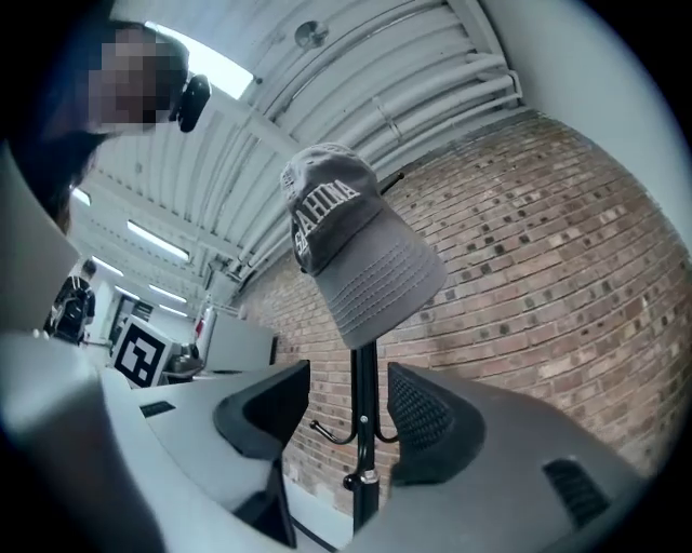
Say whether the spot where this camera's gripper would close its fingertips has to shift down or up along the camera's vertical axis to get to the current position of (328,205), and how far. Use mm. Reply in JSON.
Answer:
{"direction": "up", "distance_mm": 113}

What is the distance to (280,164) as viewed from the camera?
52.95 inches

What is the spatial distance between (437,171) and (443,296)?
81.5cm

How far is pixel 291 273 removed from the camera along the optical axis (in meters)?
1.587

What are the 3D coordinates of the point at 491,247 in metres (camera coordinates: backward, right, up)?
(-0.520, 0.569, 0.124)

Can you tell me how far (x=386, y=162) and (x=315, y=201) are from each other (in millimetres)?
1281

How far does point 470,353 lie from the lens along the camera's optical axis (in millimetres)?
452

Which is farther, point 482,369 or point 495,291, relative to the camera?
point 495,291

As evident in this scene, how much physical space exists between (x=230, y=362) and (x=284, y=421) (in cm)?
125.7

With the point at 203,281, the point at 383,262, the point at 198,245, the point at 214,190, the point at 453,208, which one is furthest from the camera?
the point at 203,281

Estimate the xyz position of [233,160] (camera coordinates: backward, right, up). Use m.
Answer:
(-1.230, -1.160, 1.200)

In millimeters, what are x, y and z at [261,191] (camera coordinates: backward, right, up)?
(-1594, -982, 990)

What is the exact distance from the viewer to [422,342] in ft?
1.904

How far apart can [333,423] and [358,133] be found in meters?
1.727

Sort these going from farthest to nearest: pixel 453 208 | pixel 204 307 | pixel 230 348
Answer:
1. pixel 204 307
2. pixel 230 348
3. pixel 453 208

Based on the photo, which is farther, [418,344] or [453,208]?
[453,208]

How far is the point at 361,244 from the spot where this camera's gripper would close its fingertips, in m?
0.085

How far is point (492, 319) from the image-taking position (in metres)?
0.444

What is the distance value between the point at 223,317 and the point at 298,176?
1.279 metres

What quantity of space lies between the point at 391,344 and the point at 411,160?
50.84 inches

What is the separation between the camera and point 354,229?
131mm

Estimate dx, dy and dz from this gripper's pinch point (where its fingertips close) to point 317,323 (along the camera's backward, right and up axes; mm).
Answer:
(-932, -193, -239)

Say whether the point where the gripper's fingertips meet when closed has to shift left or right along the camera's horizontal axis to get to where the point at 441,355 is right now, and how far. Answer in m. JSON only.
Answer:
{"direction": "right", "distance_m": 0.347}

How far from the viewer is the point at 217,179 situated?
4.514 feet

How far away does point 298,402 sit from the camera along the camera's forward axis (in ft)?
0.282

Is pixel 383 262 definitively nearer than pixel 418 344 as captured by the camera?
Yes

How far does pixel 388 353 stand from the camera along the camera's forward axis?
655 mm
